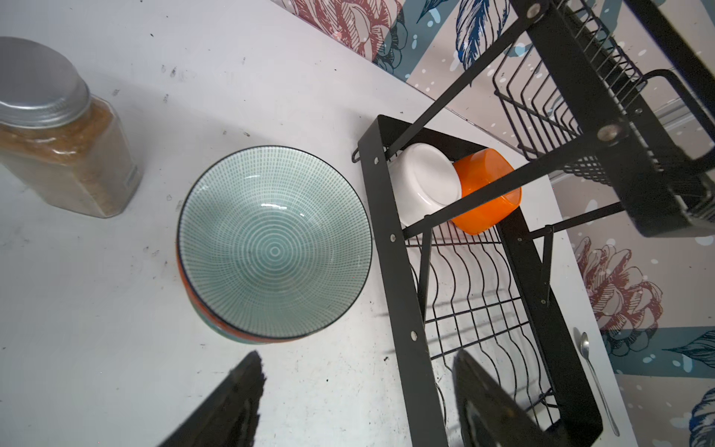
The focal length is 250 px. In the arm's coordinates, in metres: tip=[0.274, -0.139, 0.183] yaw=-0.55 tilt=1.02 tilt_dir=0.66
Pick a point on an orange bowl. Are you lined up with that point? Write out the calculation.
Orange bowl: pixel (482, 166)
Going straight down, the gripper lands at: (259, 357)
Offset right in the picture ≈ 0.245 m
Offset up in the picture ≈ 0.218 m
Picture right, in the arm's axes = (cos(yaw), sin(yaw)) = (cos(-0.55), sin(-0.55)) = (0.853, -0.523)
Picture up, in the arm's axes = (-sin(yaw), cos(yaw)) = (0.523, 0.853)
Move = offset right · picture right + offset up · picture up = 0.245 · (0.853, -0.523) + 0.218 · (0.523, 0.853) = (0.323, 0.058) m
Target = tip + move = (0.274, -0.139) + (0.323, 0.058) = (0.597, -0.081) m
Distance to move = √(0.323² + 0.058²) = 0.328 m
Lined up (within 0.02 m)? 0.328 ≥ 0.02, so no
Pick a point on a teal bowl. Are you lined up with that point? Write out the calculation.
Teal bowl: pixel (274, 239)
Going straight down, the gripper lands at: (259, 357)
Offset right in the picture ≈ -0.018 m (measured parallel to the ground, though from here the point appears right of the landing spot)
Offset up in the picture ≈ 0.075 m
Picture right, in the arm's axes = (cos(yaw), sin(yaw)) = (cos(-0.55), sin(-0.55)) = (0.853, -0.523)
Picture up, in the arm's axes = (-sin(yaw), cos(yaw)) = (0.523, 0.853)
Move = offset right · picture right + offset up · picture up = -0.018 · (0.853, -0.523) + 0.075 · (0.523, 0.853) = (0.024, 0.073) m
Target = tip + move = (0.274, -0.139) + (0.024, 0.073) = (0.298, -0.066) m
Distance to move = √(0.024² + 0.073²) = 0.077 m
Lined up (within 0.02 m)? 0.077 ≥ 0.02, so no
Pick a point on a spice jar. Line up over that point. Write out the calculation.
Spice jar: pixel (63, 140)
Going straight down, the gripper lands at: (259, 357)
Offset right in the picture ≈ -0.141 m
Offset up in the picture ≈ 0.105 m
Picture right, in the arm's axes = (cos(yaw), sin(yaw)) = (cos(-0.55), sin(-0.55)) = (0.853, -0.523)
Picture up, in the arm's axes = (-sin(yaw), cos(yaw)) = (0.523, 0.853)
Move = offset right · picture right + offset up · picture up = -0.141 · (0.853, -0.523) + 0.105 · (0.523, 0.853) = (-0.065, 0.163) m
Target = tip + move = (0.274, -0.139) + (-0.065, 0.163) = (0.209, 0.024) m
Distance to move = √((-0.065)² + 0.163²) = 0.175 m
Already lined up (within 0.02 m)? 0.175 ≥ 0.02, so no
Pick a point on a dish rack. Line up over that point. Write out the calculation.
Dish rack: pixel (467, 289)
Going straight down, the gripper lands at: (259, 357)
Offset right in the picture ≈ 0.296 m
Offset up in the picture ≈ 0.083 m
Picture right, in the arm's axes = (cos(yaw), sin(yaw)) = (cos(-0.55), sin(-0.55)) = (0.853, -0.523)
Picture up, in the arm's axes = (-sin(yaw), cos(yaw)) = (0.523, 0.853)
Move = offset right · picture right + offset up · picture up = 0.296 · (0.853, -0.523) + 0.083 · (0.523, 0.853) = (0.296, -0.084) m
Target = tip + move = (0.274, -0.139) + (0.296, -0.084) = (0.570, -0.223) m
Distance to move = √(0.296² + (-0.084)²) = 0.308 m
Already lined up (within 0.02 m)? 0.308 ≥ 0.02, so no
